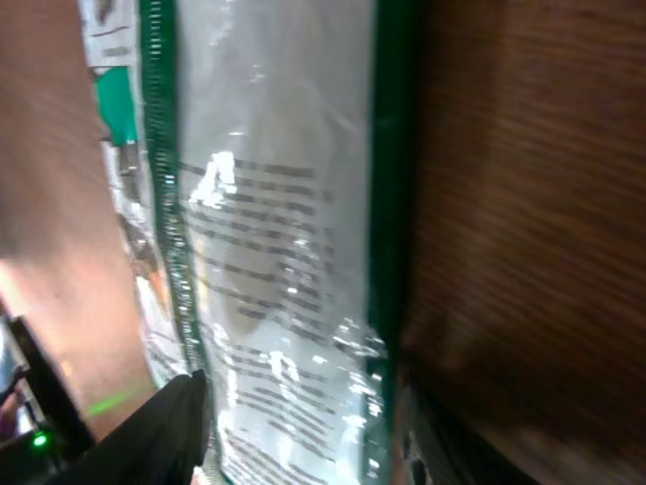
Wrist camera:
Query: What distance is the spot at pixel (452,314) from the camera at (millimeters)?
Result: 86
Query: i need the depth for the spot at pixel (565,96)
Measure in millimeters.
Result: 63
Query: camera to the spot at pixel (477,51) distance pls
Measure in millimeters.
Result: 69
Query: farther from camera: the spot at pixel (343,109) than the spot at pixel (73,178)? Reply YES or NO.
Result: NO
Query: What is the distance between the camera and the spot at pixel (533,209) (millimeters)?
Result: 70
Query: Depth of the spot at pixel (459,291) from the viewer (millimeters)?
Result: 84
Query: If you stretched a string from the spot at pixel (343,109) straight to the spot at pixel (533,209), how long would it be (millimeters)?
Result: 37
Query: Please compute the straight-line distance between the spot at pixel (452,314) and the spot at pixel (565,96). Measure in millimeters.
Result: 42
